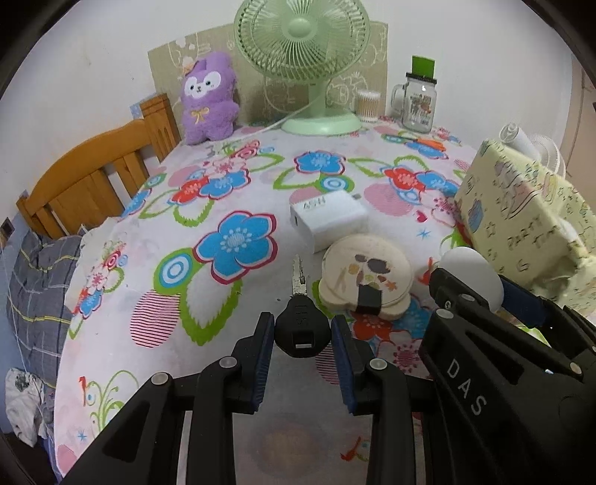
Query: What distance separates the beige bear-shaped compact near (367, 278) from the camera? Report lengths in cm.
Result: About 16.6 cm.
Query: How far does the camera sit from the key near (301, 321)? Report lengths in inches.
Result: Maybe 4.8 in.
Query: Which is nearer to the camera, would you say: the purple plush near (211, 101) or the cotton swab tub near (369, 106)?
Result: The purple plush is nearer.
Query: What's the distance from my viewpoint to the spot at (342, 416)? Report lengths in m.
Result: Roughly 0.114 m from the viewpoint.
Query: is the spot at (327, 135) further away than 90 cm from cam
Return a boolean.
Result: false
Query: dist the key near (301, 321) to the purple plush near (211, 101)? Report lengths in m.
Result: Estimated: 0.475 m.
